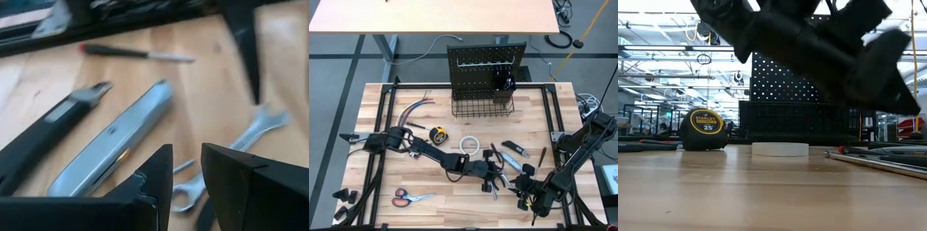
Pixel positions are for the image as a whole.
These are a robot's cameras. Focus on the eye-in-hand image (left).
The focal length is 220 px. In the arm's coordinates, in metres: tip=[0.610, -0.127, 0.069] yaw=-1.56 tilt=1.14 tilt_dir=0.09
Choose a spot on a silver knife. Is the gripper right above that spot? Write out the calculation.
Silver knife: at (112, 144)
Spot straight below the gripper: (201, 204)
Gap right in the picture ≈ -0.067 m
Gap up in the picture ≈ 0.048 m
Picture right, in the arm's axes = (cos(yaw), sin(yaw)) = (cos(-1.56), sin(-1.56)) = (0.011, -1.000)
Picture up, in the arm's axes = (-sin(yaw), cos(yaw)) = (1.000, 0.011)
Move = gap right × picture right + gap up × picture up = -0.067 × (0.011, -1.000) + 0.048 × (1.000, 0.011) = (0.047, 0.068) m
New position = tip + move = (0.610, -0.127) + (0.047, 0.068) = (0.657, -0.059) m
Length of the move = √(0.047² + 0.068²) = 0.083 m
Lined up (within 0.02 m)? 0.083 ≥ 0.02, so no
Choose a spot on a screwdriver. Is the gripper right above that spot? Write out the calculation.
Screwdriver: at (132, 54)
Spot straight below the gripper: (201, 204)
Gap right in the picture ≈ -0.069 m
Gap up in the picture ≈ 0.198 m
Picture right, in the arm's axes = (cos(yaw), sin(yaw)) = (cos(-1.56), sin(-1.56)) = (0.011, -1.000)
Picture up, in the arm's axes = (-sin(yaw), cos(yaw)) = (1.000, 0.011)
Move = gap right × picture right + gap up × picture up = -0.069 × (0.011, -1.000) + 0.198 × (1.000, 0.011) = (0.197, 0.071) m
New position = tip + move = (0.610, -0.127) + (0.197, 0.071) = (0.807, -0.056) m
Length of the move = √(0.197² + 0.071²) = 0.209 m
Lined up (within 0.02 m)? 0.209 ≥ 0.02, so no
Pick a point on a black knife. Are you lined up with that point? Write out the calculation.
Black knife: at (42, 134)
Spot straight below the gripper: (201, 204)
Gap right in the picture ≈ -0.135 m
Gap up in the picture ≈ 0.064 m
Picture right, in the arm's axes = (cos(yaw), sin(yaw)) = (cos(-1.56), sin(-1.56)) = (0.011, -1.000)
Picture up, in the arm's axes = (-sin(yaw), cos(yaw)) = (1.000, 0.011)
Move = gap right × picture right + gap up × picture up = -0.135 × (0.011, -1.000) + 0.064 × (1.000, 0.011) = (0.063, 0.136) m
New position = tip + move = (0.610, -0.127) + (0.063, 0.136) = (0.673, 0.009) m
Length of the move = √(0.063² + 0.136²) = 0.150 m
Lined up (within 0.02 m)? 0.150 ≥ 0.02, so no
